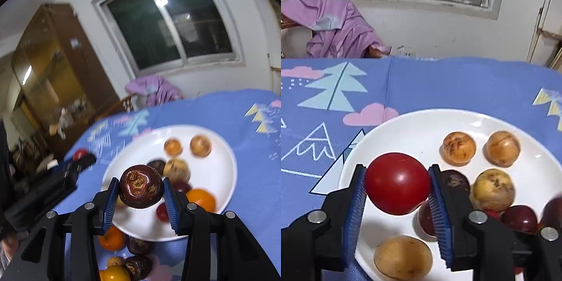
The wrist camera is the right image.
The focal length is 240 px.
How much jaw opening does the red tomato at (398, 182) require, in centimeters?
Approx. 3.0 cm.
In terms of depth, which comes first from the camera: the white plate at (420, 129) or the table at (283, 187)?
The table.
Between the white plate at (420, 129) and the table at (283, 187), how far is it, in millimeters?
Approx. 179 mm.
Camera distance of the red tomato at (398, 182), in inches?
Approx. 4.0 in.
